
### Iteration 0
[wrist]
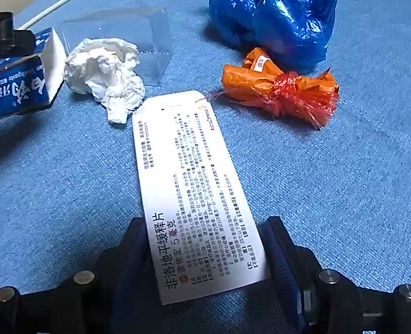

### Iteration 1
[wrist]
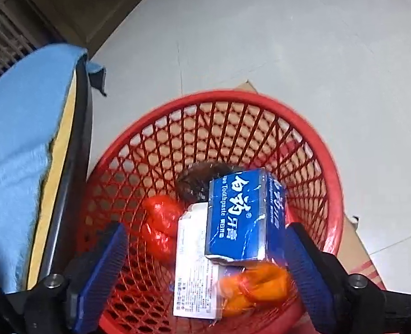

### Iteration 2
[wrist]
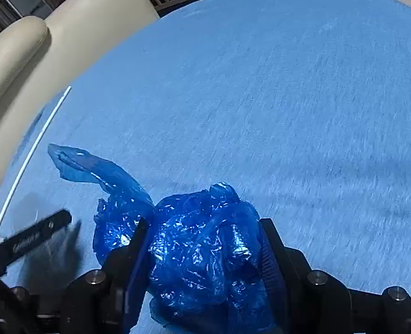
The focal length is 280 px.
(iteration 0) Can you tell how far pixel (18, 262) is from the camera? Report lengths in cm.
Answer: roughly 12.7cm
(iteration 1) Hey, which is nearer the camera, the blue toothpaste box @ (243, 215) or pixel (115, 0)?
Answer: the blue toothpaste box @ (243, 215)
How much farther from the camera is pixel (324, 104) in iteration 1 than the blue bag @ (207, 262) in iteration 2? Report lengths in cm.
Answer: 77.8cm
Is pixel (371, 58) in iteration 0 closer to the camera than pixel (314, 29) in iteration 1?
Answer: yep
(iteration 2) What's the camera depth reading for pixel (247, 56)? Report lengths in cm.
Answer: roughly 32.7cm
